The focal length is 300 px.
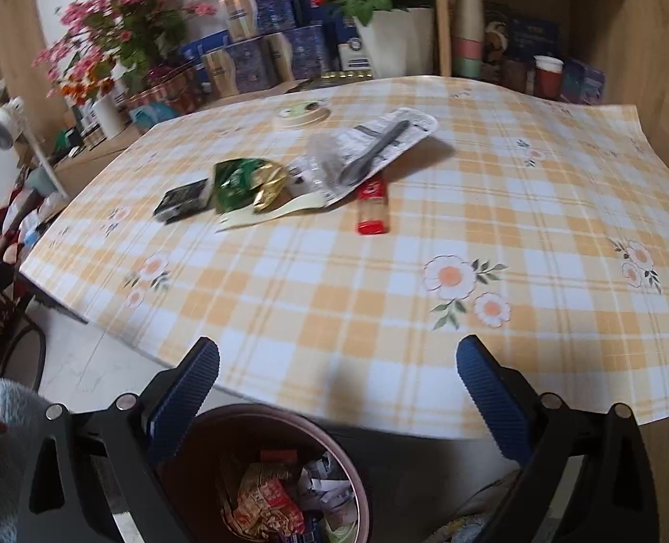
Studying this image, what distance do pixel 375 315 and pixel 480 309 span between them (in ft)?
0.232

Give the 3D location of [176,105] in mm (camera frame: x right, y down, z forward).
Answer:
(-474, -487, 693)

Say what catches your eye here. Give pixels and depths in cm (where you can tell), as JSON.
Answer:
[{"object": "crumpled green-and-gold wrapper", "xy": [247, 183], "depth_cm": 27.3}, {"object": "red-capped tube", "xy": [374, 206], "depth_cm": 25.0}, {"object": "round lid", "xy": [300, 113], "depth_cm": 40.0}, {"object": "cream plastic fork", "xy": [270, 214], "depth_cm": 27.1}, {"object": "checked tablecloth", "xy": [555, 189], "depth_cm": 23.9}, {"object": "brown bin", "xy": [363, 484]}]

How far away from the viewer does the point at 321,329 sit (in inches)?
7.49

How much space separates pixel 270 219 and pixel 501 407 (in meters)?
0.243

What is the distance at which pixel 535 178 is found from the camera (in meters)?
0.255

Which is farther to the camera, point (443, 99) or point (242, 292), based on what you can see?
point (443, 99)

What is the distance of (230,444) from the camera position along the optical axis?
1.158ft

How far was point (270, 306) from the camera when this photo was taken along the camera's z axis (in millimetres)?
208

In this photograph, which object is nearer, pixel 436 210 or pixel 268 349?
pixel 268 349

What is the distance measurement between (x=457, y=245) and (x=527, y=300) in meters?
0.070

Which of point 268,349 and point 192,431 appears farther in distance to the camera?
point 192,431

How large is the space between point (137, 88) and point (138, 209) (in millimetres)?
947

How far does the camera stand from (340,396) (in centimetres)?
16.0

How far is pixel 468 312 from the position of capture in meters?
0.179

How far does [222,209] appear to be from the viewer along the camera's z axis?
0.284m

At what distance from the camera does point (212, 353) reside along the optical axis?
0.102 meters

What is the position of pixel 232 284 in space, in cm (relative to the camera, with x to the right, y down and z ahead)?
(-8.1, 1.1, 22.6)
